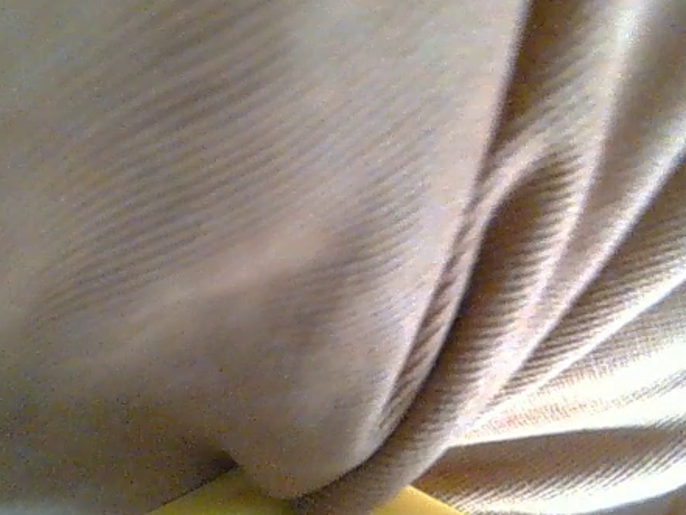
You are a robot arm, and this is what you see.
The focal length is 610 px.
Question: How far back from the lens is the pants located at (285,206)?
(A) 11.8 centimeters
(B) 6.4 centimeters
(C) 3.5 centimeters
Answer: (B) 6.4 centimeters

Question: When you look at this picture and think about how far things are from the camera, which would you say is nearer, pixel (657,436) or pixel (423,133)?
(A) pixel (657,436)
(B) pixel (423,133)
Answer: (B) pixel (423,133)

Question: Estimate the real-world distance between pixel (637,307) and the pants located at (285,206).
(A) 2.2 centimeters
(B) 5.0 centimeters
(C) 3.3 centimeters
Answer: (B) 5.0 centimeters

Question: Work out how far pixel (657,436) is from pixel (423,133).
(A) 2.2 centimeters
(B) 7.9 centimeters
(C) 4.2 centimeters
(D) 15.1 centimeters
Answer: (B) 7.9 centimeters

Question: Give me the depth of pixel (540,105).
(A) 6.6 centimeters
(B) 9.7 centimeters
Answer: (A) 6.6 centimeters

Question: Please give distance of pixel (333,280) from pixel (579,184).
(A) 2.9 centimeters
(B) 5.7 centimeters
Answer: (A) 2.9 centimeters

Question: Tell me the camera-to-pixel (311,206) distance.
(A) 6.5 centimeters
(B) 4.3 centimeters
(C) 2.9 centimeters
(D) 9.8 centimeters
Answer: (A) 6.5 centimeters

